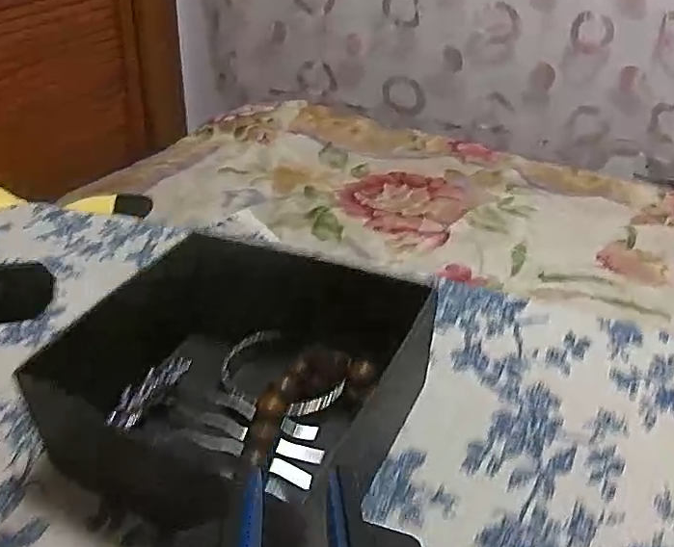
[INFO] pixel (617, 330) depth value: 0.32m
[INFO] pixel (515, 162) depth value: 1.31m
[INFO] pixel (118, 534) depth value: 0.20m
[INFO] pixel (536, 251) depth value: 0.99m
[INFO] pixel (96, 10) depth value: 1.13m
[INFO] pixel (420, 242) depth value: 1.00m
